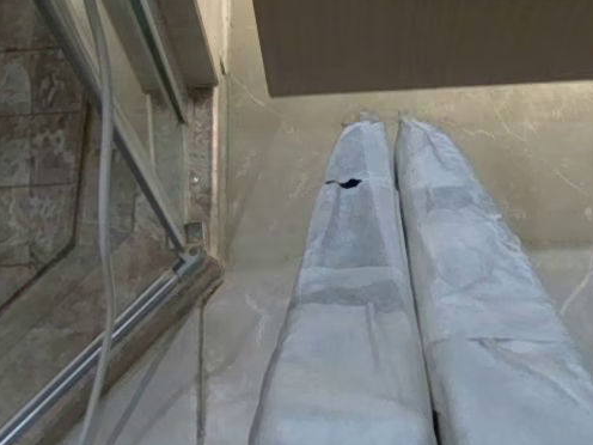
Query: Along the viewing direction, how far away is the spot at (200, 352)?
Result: 632 millimetres
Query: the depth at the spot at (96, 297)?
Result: 627 millimetres
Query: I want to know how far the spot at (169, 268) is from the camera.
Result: 626 millimetres
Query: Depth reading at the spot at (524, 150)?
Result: 681 millimetres
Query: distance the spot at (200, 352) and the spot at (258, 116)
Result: 227 millimetres
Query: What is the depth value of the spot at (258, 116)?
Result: 722 millimetres
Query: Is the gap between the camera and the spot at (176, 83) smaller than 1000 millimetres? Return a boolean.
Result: true
